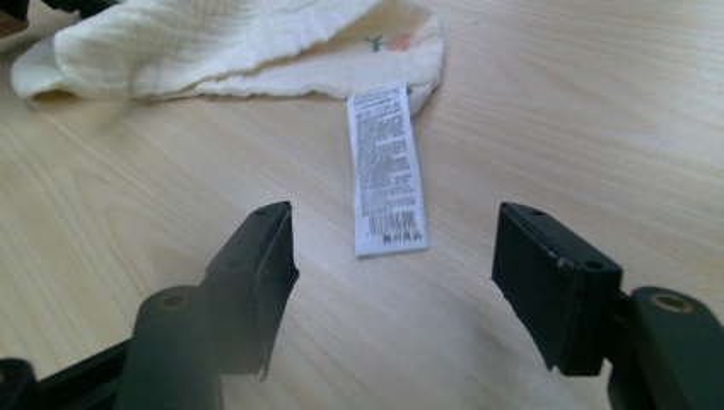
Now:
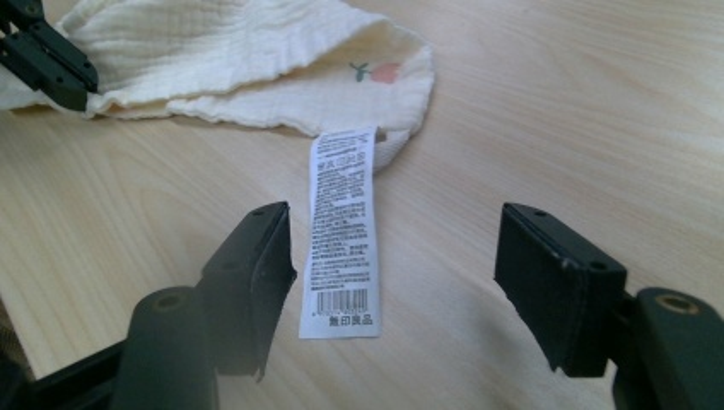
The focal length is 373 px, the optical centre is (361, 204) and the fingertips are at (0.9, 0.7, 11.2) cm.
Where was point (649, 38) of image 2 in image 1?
[586, 45]
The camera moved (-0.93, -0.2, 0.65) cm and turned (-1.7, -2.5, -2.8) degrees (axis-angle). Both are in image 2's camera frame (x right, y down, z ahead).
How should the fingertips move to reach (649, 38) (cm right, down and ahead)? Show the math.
Same point in image 1: (586, 45)
Lens distortion: small
Without the rotation = (586, 45) rotated by (1.7, 2.5, 2.8) degrees = (620, 39)
Disparity in x = 620 − 649 = -29 px
Pixels from centre = 620 − 361 = 259 px
Depth = (focal length × move right − pixels from centre × move ahead) / disparity = (373 × (-0.93) − 259 × 0.65) / (-29) = (-346.89 − 168.35) / (-29) = -515.24 / (-29) = 17.8 cm
Right of the camera ≈ 13.9 cm
Down from the camera ≈ -8.0 cm
From the fingertips = (right, down, depth) − fingertips = (13.9, -8.0, 17.8) − (0.9, 0.7, 11.2) = (13.0, -8.7, 6.6) cm
Between the fingers? no
